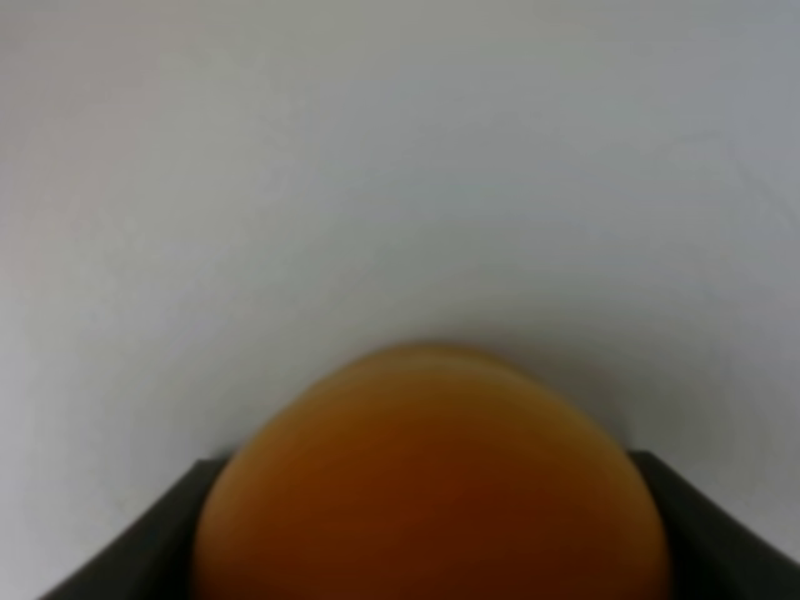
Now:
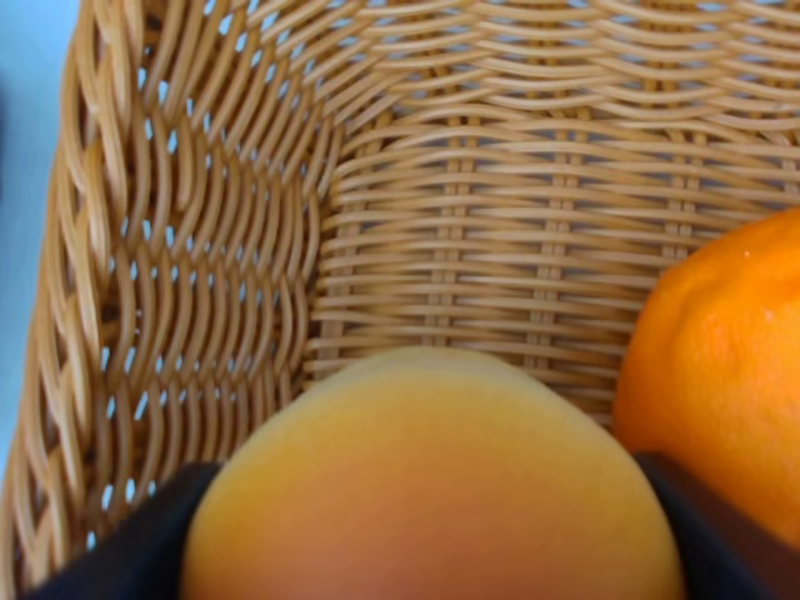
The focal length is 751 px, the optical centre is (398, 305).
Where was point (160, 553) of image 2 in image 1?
on the gripper
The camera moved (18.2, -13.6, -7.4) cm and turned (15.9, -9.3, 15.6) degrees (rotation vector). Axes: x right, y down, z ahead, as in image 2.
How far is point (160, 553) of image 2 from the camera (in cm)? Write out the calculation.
In image 1: it moves with the camera, so can't triangulate
Depth: about 9.9 cm
